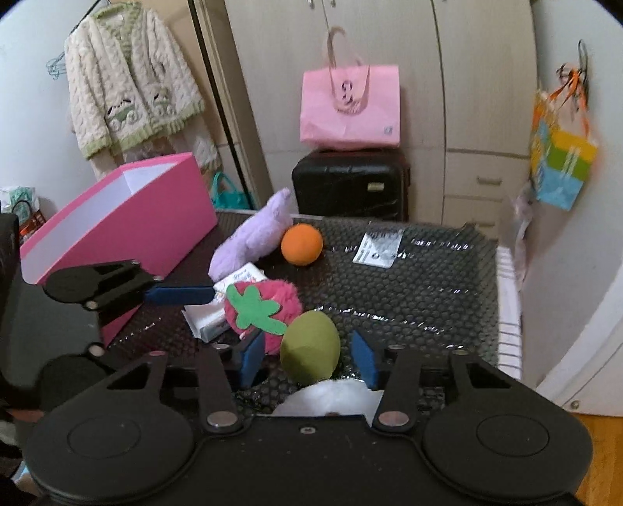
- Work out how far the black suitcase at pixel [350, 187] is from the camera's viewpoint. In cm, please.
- 84.0 centimeters
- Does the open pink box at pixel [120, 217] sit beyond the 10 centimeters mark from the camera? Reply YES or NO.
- YES
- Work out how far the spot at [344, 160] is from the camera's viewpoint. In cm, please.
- 83.7 centimeters
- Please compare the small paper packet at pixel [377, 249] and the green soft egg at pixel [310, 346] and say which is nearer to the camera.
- the green soft egg
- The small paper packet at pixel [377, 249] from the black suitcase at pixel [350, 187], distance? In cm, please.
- 60.3 centimeters
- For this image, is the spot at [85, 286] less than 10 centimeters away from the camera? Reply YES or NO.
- NO
